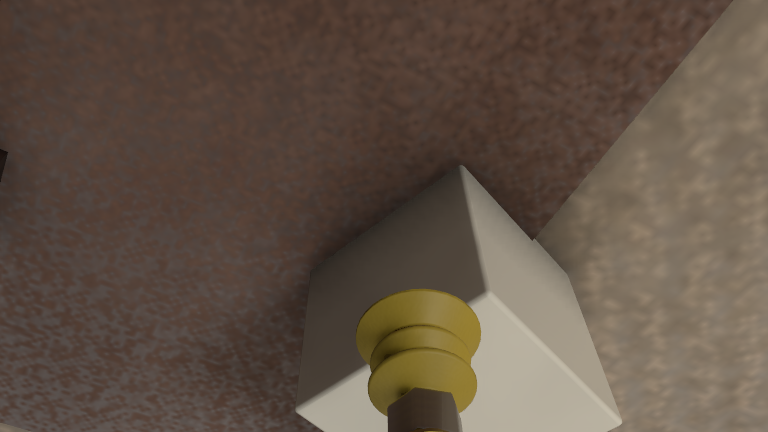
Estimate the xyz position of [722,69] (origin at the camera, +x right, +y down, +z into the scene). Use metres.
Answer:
(0.137, -0.059, 0.270)

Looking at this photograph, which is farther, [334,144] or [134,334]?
[134,334]

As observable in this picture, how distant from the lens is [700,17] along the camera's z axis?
0.818ft

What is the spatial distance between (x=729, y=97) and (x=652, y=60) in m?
0.04

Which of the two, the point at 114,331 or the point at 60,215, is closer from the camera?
the point at 60,215

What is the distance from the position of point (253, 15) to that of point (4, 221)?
0.15m

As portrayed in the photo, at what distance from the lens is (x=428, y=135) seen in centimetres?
27.6

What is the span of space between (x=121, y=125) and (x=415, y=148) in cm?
12.0

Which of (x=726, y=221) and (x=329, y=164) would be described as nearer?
(x=329, y=164)

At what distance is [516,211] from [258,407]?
0.18 meters

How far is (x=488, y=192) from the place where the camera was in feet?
0.96

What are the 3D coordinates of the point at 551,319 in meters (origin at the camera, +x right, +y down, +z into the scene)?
(0.064, 0.040, 0.257)

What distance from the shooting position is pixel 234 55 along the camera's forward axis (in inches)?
10.03

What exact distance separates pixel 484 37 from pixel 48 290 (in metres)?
0.23

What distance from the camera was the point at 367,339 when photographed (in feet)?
0.43

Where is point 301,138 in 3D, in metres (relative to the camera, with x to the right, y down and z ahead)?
(-0.034, -0.032, 0.276)

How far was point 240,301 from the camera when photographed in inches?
12.84

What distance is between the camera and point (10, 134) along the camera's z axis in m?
0.27

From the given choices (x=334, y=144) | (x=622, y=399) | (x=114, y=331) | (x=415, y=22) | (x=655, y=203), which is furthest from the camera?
(x=622, y=399)

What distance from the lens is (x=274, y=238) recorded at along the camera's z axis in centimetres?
30.5

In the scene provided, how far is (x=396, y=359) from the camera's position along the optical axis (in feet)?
0.38

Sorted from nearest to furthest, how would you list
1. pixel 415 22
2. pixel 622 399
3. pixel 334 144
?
pixel 415 22, pixel 334 144, pixel 622 399

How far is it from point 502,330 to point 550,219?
0.327 ft
